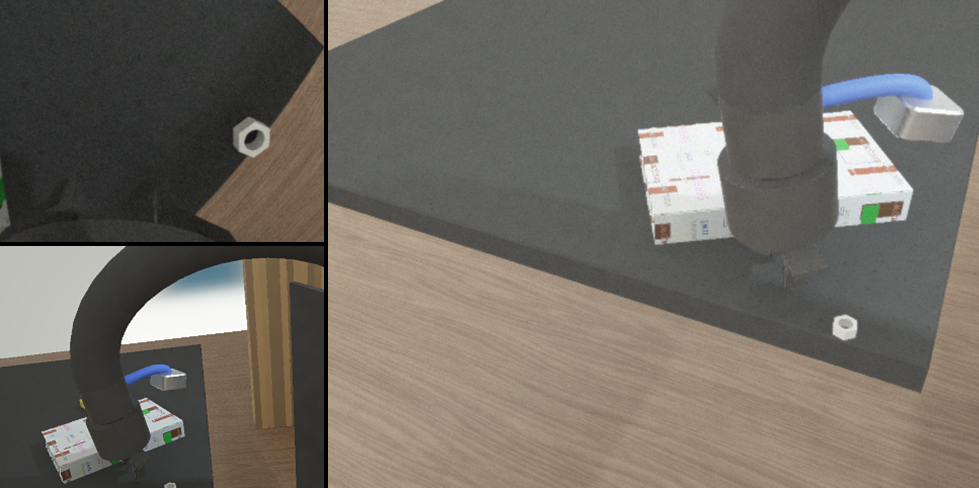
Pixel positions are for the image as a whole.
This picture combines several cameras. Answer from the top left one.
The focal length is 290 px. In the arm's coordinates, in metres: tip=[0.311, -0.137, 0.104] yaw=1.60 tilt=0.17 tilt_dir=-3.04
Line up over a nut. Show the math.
Nut: pixel (257, 143)
Where the gripper would land: (119, 179)
Offset right in the image ≈ 0.068 m
Offset up in the image ≈ 0.021 m
Image right, in the arm's axes = (cos(yaw), sin(yaw)) = (cos(1.60), sin(1.60)) = (-0.029, 1.000)
Image up, in the arm's axes = (-sin(yaw), cos(yaw)) = (-1.000, -0.029)
Move = offset right * image right + offset up * image up = 0.068 * (-0.029, 1.000) + 0.021 * (-1.000, -0.029) = (-0.023, 0.067) m
New position = tip + move = (0.311, -0.137) + (-0.023, 0.067) = (0.288, -0.070) m
Length of the move = sqrt((-0.023)^2 + 0.067^2) = 0.071 m
Already lined up (within 0.02 m)? 0.071 >= 0.02, so no
